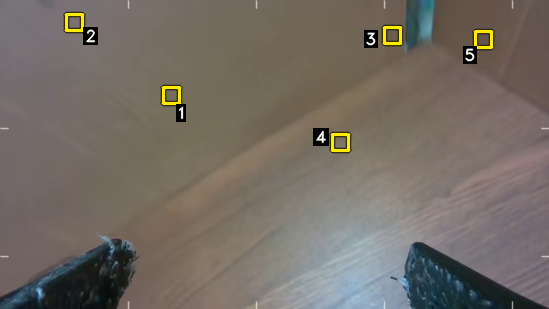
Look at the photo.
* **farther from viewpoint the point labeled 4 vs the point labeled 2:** The point labeled 4
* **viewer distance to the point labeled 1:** 59.8 centimetres
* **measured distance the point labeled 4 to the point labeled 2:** 57.9 centimetres
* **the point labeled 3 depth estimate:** 70.7 centimetres
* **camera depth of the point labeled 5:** 59.9 centimetres
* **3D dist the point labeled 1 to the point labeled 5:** 68.6 centimetres
